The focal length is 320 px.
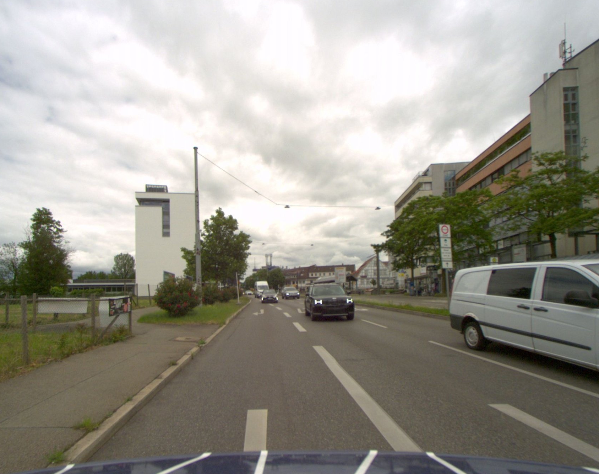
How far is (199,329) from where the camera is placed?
1242cm

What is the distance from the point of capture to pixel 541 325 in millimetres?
5684

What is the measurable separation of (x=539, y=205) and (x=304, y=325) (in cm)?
3131

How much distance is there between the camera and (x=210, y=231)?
92.0 feet

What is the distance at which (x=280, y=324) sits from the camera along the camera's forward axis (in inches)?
551

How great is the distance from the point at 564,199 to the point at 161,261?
67.7m

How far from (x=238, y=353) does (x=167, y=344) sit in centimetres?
236

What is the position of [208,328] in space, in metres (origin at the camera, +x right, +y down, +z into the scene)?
(-3.85, 3.78, 12.74)

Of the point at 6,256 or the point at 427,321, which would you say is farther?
the point at 6,256

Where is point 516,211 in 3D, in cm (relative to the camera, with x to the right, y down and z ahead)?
(1844, -192, 3094)

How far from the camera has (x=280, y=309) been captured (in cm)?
2303

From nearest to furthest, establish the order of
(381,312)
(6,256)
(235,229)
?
(381,312) → (235,229) → (6,256)

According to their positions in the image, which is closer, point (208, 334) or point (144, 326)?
point (208, 334)

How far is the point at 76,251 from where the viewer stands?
46.3m

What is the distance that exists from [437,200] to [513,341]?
3592cm

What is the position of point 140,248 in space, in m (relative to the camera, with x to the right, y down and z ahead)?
(-36.44, 2.46, 70.15)

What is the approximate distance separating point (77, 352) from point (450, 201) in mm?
41405

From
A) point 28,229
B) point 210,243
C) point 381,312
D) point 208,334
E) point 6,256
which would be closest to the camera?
point 208,334

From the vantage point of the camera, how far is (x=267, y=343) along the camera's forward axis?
370 inches

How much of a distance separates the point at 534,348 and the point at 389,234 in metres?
43.1

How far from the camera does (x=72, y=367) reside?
575 centimetres

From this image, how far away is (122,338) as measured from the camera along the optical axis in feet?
28.5

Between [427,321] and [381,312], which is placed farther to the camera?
[381,312]
